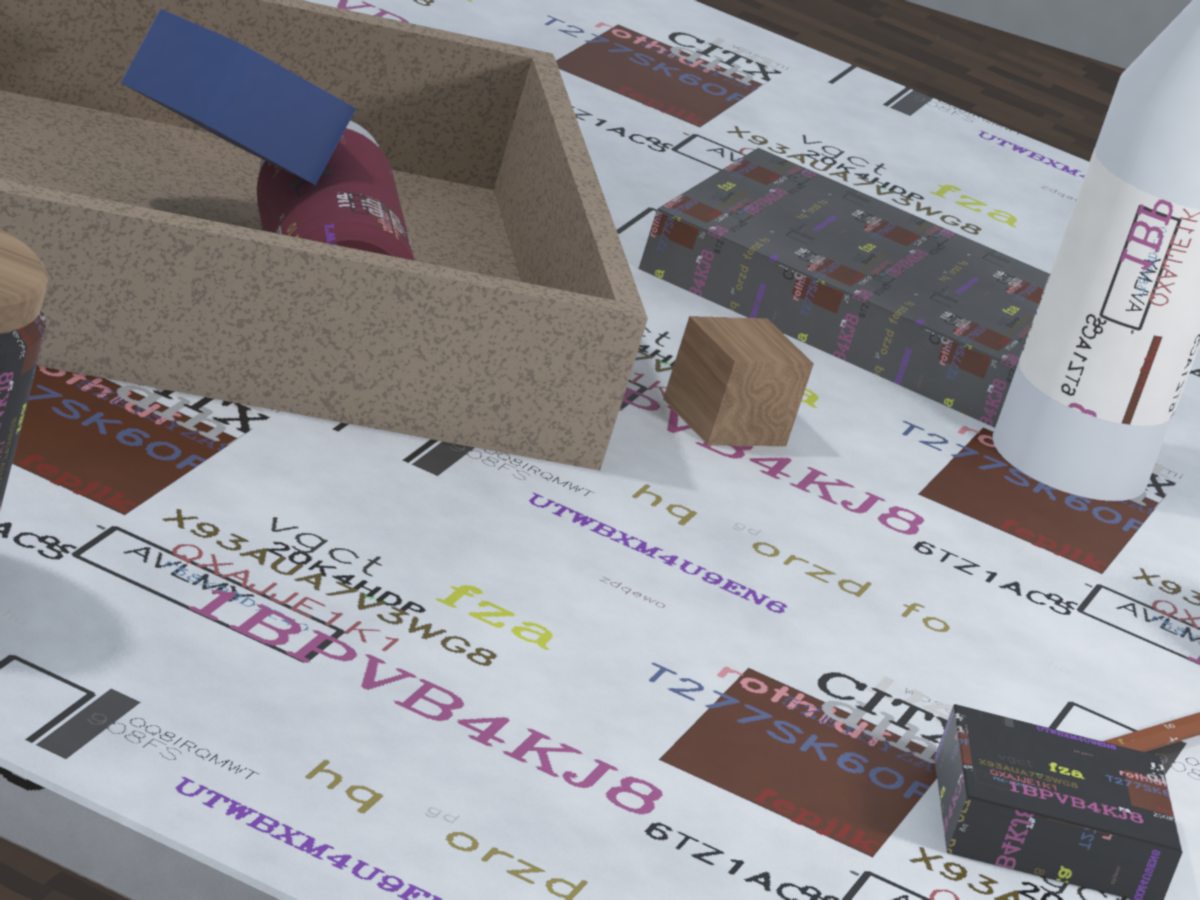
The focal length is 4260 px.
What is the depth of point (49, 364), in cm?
179.1
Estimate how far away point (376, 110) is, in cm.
207.2
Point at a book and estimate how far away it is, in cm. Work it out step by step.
Pixel: (852, 279)
Edge pixels: (672, 199), (1022, 350)
Apparent size = √((1022 - 672)² + (350 - 199)²) = 381 px
Physical size ≈ 18.8 cm
Distance = focal length · physical size / apparent size = 4260 · 18.8 / 381 = 210.2 cm
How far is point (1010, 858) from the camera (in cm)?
163.3
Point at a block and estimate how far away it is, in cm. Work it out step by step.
Pixel: (737, 381)
Edge pixels: (675, 362), (800, 401)
Apparent size = √((800 - 675)² + (401 - 362)²) = 131 px
Physical size ≈ 5.9 cm
Distance = focal length · physical size / apparent size = 4260 · 5.9 / 131 = 191.9 cm
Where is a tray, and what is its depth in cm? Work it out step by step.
Pixel: (238, 95)
Edge pixels: (217, 135), (260, 54)
Apparent size = √((260 - 217)² + (135 - 54)²) = 92 px
Physical size ≈ 4.0 cm
Distance = focal length · physical size / apparent size = 4260 · 4.0 / 92 = 185.2 cm
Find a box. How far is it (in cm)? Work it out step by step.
Pixel: (1056, 805)
Edge pixels: (937, 775), (1178, 835)
Apparent size = √((1178 - 937)² + (835 - 775)²) = 248 px
Physical size ≈ 9.8 cm
Distance = focal length · physical size / apparent size = 4260 · 9.8 / 248 = 168.3 cm
